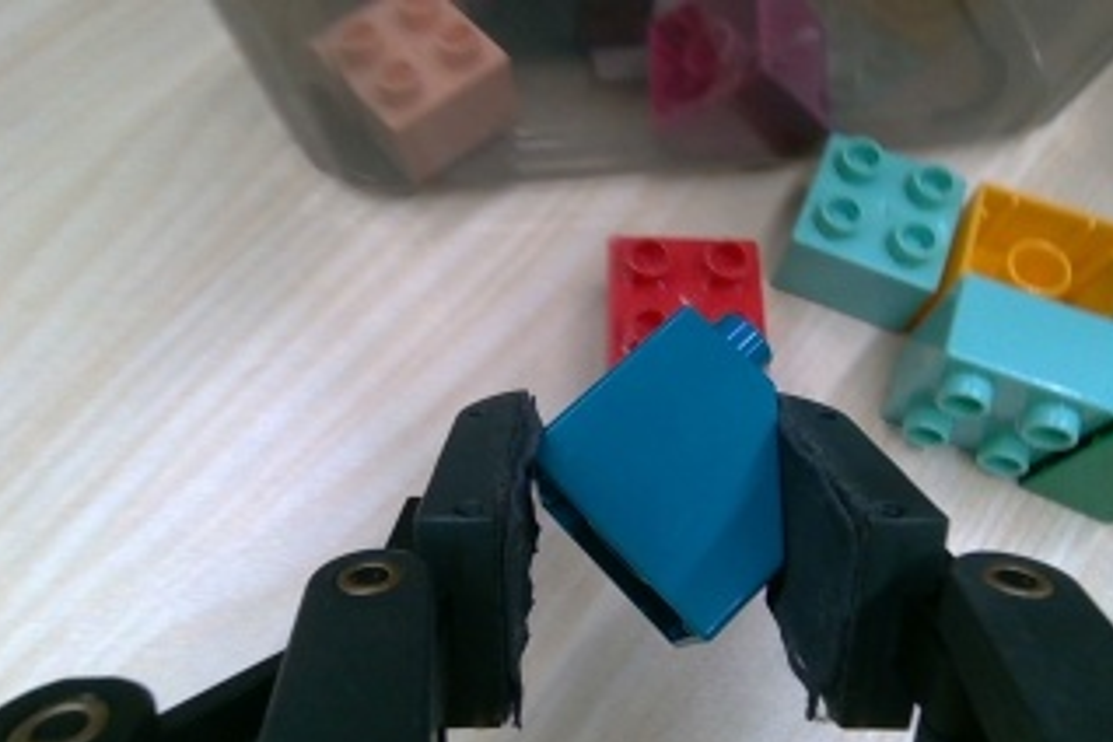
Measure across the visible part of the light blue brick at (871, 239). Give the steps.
Physical span ≈ 3.5 cm
Endpoints: (845, 309), (902, 158)
Span in pixels = √((902 − 845)² + (309 − 158)²) = 161 px
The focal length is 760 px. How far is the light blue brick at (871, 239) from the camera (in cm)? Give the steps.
Distance from the camera = focal length × physical span ÷ span in pixels = 760 × 3.5 ÷ 161 = 16.5 cm
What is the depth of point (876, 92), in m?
0.166
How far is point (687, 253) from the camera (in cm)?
15.9
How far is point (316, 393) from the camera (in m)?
0.167
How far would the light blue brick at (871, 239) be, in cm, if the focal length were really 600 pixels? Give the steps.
Distance from the camera = focal length × physical span ÷ span in pixels = 600 × 3.5 ÷ 161 = 13.0 cm
